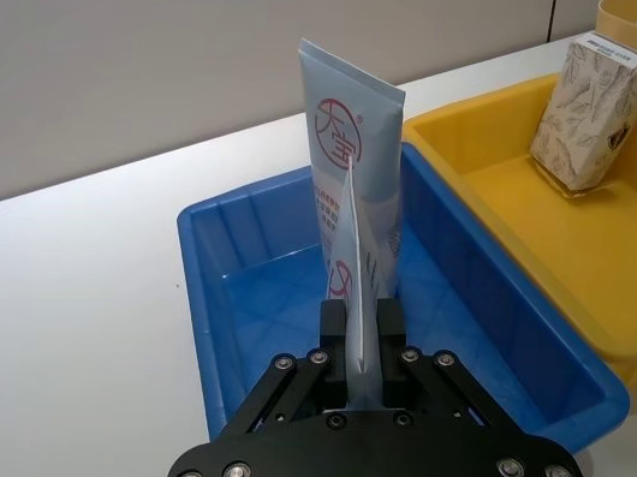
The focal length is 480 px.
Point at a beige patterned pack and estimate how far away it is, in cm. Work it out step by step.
Location: (607, 83)
Endpoints: (550, 172), (624, 48)
Size in the image = √((624 − 550)² + (172 − 48)²) = 144 px
Real size ≈ 10.8 cm
Depth = focal length × real size ÷ size in the image = 480 × 10.8 ÷ 144 = 36.0 cm
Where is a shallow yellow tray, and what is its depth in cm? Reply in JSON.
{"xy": [629, 257], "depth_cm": 34.6}
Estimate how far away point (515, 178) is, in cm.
42.8
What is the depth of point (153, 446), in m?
0.292
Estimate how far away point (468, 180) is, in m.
0.433
